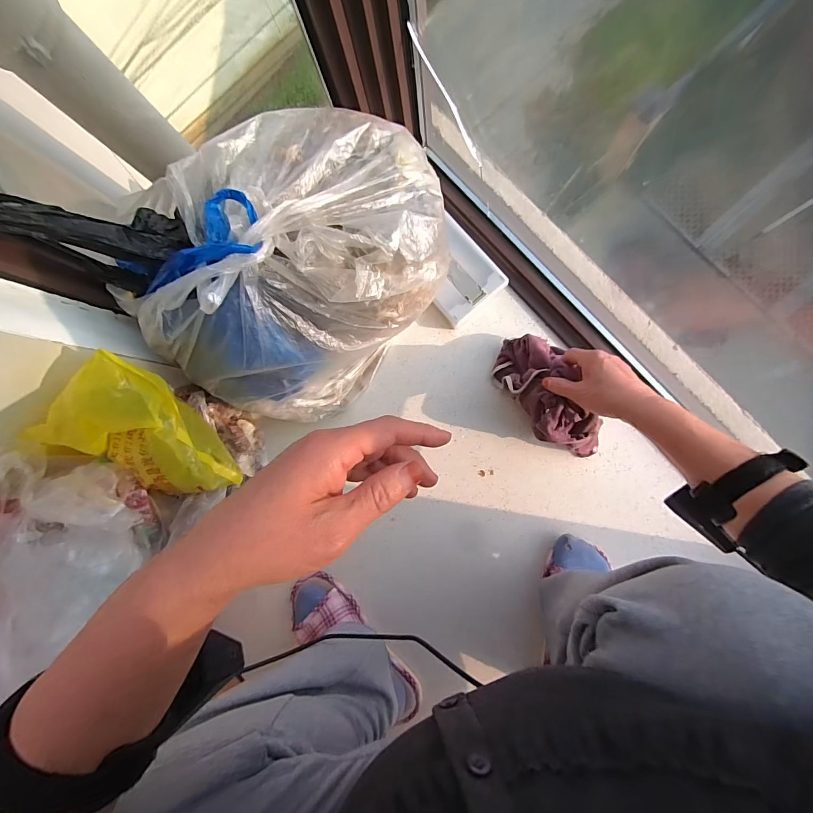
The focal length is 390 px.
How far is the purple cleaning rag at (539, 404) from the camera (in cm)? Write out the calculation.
Edges: (505, 339), (592, 455)
Actual size ≈ 20.5 cm
Size in pixels = √((592 - 505)² + (455 - 339)²) = 145 px
Depth = focal length × actual size / size in pixels = 390 × 20.5 / 145 = 55.1 cm
